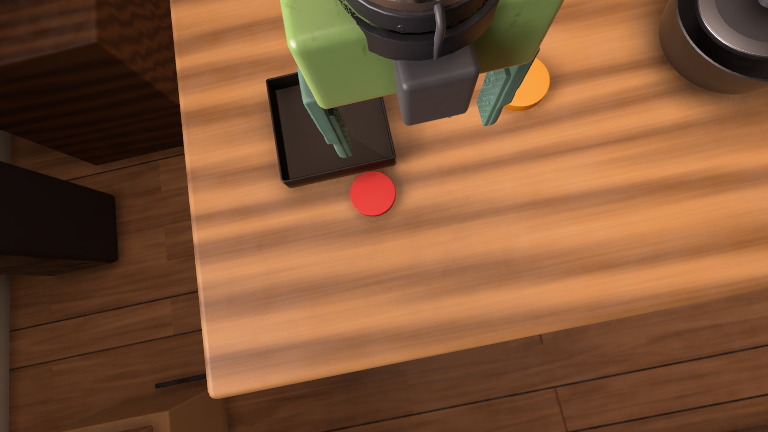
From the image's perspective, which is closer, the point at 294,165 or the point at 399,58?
the point at 399,58

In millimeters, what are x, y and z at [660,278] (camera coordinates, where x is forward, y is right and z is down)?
(400, 308, 70)

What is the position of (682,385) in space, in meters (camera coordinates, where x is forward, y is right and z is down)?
(1.086, 0.903, 0.513)

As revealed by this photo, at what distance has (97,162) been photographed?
4.424 ft

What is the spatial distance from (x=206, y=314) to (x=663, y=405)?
4.322 ft

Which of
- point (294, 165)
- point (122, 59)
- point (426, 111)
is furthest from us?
point (122, 59)

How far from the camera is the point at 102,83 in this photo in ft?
3.125

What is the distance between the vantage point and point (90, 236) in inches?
46.81

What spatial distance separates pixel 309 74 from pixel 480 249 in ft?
1.051

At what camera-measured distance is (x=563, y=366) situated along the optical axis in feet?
3.677

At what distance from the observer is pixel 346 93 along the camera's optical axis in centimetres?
17.3

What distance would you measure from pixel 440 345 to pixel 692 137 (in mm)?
386

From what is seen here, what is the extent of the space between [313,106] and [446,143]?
0.904ft

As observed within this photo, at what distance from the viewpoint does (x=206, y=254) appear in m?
0.445

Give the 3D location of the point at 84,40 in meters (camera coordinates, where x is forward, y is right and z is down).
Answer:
(0.823, -0.686, -0.402)

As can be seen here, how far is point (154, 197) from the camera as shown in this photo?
1.333 metres

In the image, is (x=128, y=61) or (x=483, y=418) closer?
(x=128, y=61)

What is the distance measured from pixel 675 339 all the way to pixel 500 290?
1.081 meters

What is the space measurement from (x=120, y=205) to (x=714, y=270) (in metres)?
1.646

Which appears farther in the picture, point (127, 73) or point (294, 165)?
point (127, 73)

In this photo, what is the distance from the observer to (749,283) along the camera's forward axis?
1.287 feet

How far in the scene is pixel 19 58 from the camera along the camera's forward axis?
82.8 cm

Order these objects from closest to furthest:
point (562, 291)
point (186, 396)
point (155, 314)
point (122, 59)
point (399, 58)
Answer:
point (399, 58) < point (562, 291) < point (122, 59) < point (186, 396) < point (155, 314)
